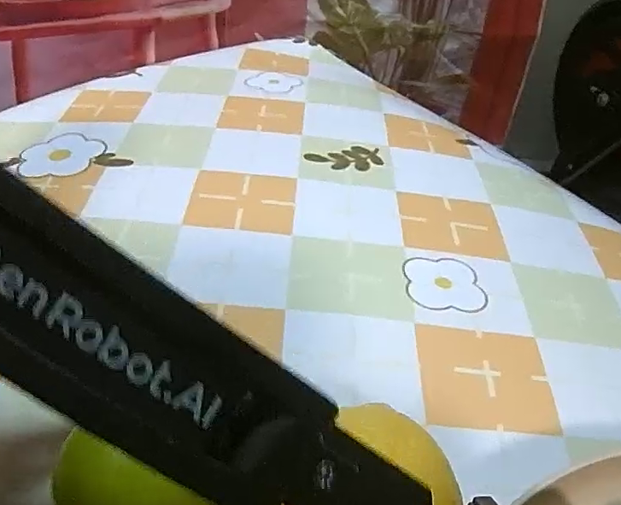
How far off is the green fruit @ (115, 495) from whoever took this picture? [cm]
15.3 cm
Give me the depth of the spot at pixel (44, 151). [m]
0.368 m
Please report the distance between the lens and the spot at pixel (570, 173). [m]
1.252 m
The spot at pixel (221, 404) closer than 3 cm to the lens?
no
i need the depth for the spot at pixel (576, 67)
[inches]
47.8 in
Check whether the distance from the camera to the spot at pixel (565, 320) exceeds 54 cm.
no
